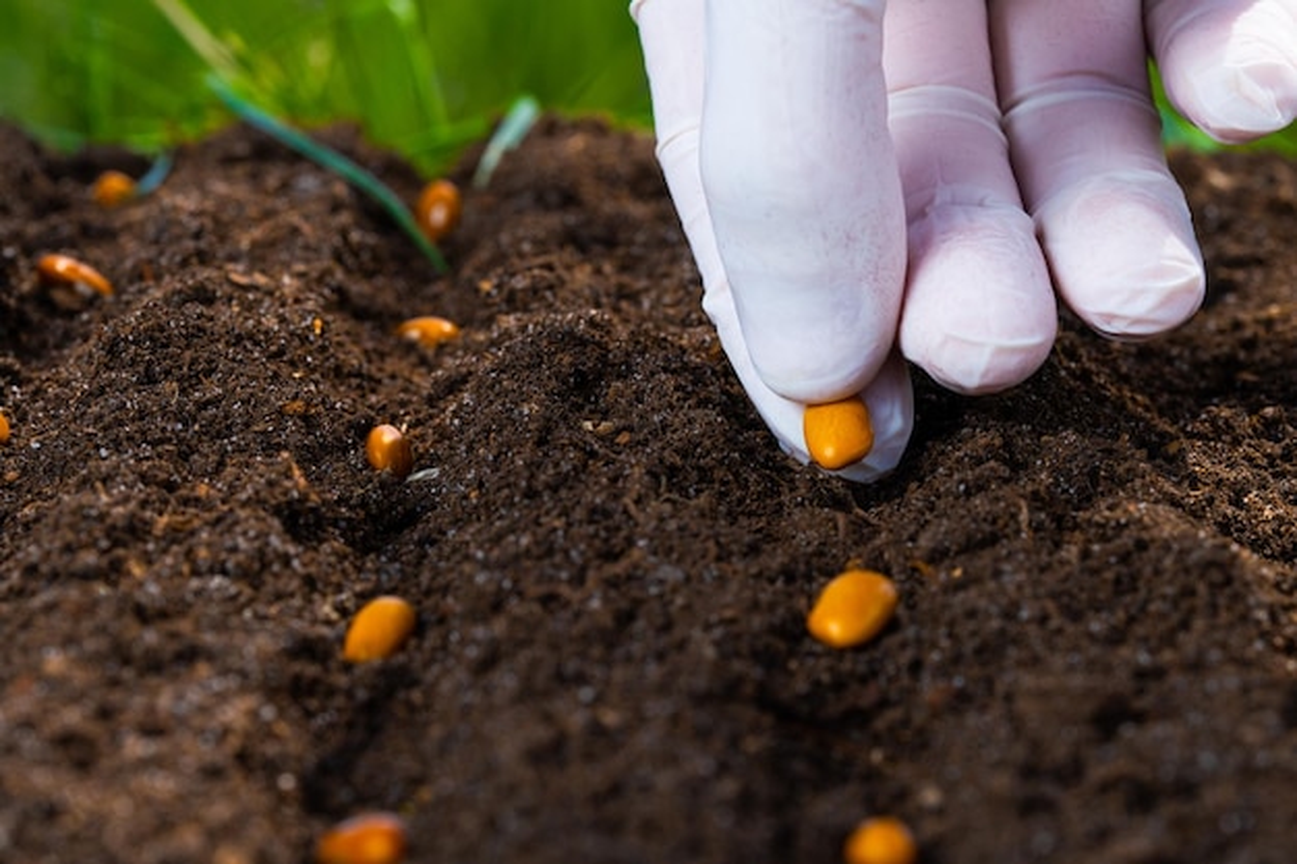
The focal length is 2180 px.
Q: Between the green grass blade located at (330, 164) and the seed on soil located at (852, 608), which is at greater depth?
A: It would be the green grass blade.
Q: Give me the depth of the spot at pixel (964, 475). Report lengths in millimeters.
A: Roughly 235 millimetres.
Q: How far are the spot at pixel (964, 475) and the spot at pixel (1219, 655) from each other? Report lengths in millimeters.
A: About 36 millimetres, straight-line.
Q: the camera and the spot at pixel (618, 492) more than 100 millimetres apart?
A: Yes
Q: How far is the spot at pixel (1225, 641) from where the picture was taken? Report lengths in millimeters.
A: 214 millimetres from the camera.
